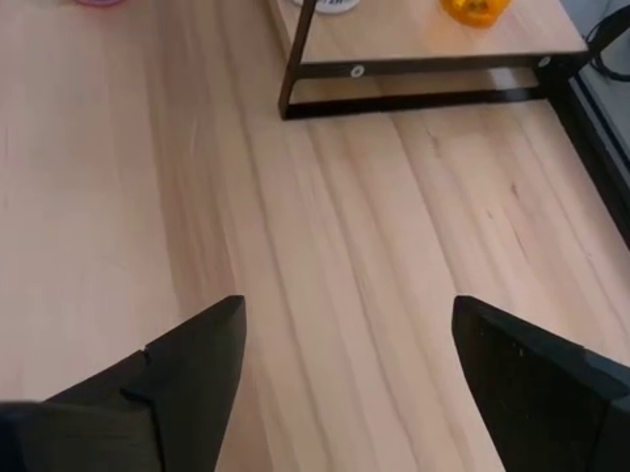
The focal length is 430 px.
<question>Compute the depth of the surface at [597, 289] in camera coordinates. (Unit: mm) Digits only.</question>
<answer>256</answer>
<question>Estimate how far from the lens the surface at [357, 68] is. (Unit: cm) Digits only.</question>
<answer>22.8</answer>
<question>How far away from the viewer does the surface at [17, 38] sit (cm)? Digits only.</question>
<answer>23.7</answer>
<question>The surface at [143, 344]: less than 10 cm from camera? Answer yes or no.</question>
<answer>no</answer>
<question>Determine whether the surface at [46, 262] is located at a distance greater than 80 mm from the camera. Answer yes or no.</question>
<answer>yes</answer>
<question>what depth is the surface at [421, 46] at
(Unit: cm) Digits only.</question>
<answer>23.8</answer>
